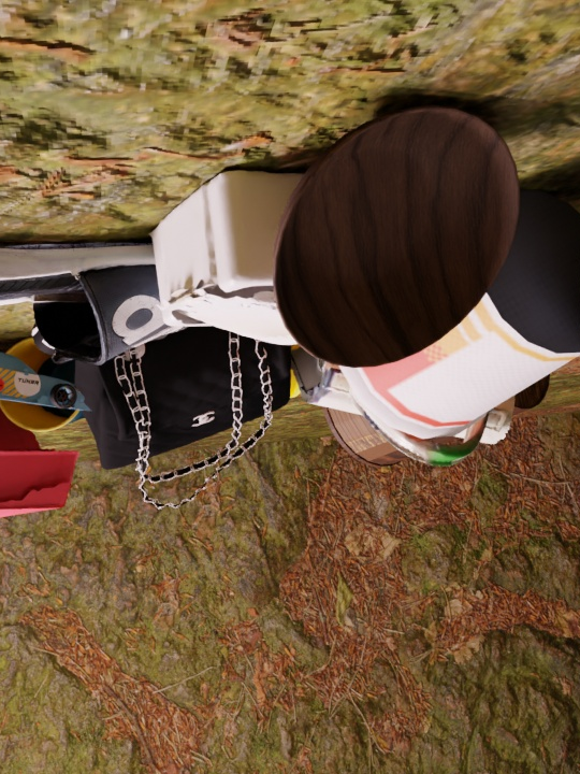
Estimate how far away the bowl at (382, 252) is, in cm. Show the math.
Edge pixels: (398, 112), (398, 360)
Real size ≈ 10.8 cm
Apparent size = 360 − 112 = 248 px
Focal length ≈ 990 px
Depth = focal length × real size / apparent size = 990 × 10.8 / 248 = 43.1 cm
